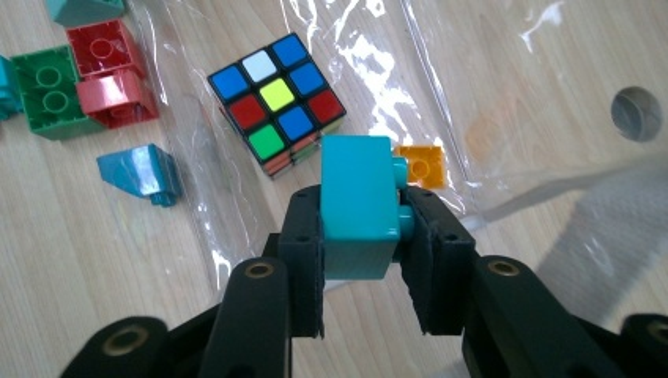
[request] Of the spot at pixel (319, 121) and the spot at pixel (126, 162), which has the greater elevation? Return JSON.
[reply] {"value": "spot at pixel (319, 121)"}
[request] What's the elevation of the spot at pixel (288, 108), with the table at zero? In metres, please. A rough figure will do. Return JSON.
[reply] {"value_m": 0.06}
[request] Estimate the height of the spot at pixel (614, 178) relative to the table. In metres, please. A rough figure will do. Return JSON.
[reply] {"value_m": 0.00}
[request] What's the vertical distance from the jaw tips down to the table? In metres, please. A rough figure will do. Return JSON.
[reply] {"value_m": 0.13}
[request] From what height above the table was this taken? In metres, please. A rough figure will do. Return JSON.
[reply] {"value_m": 0.24}
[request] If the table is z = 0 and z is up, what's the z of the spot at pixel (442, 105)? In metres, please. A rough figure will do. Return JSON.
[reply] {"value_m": 0.00}
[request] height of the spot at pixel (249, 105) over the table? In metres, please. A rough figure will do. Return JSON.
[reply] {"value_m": 0.06}
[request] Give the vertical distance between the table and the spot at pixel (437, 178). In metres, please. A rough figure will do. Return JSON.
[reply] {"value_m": 0.02}
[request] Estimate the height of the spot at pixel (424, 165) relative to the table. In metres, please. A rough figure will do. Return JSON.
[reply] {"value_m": 0.02}
